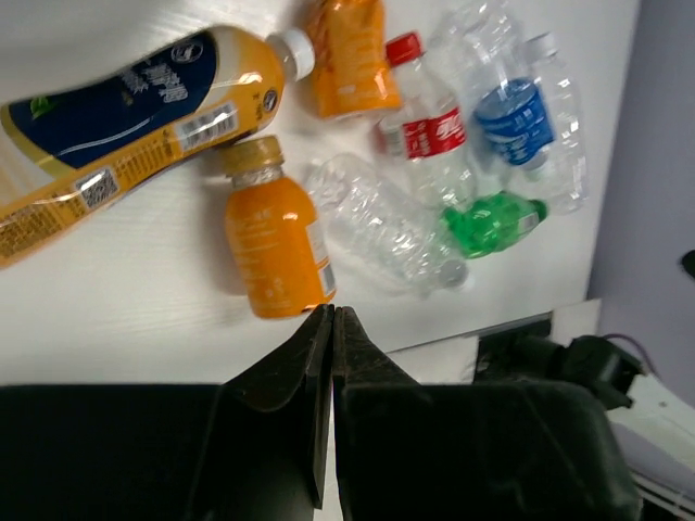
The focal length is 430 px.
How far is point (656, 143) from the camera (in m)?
0.707
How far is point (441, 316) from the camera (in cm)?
49.4
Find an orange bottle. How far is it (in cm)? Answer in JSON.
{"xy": [272, 219], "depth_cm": 26.5}
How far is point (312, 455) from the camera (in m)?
0.076
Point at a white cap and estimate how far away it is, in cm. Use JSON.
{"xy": [539, 48], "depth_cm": 46.6}
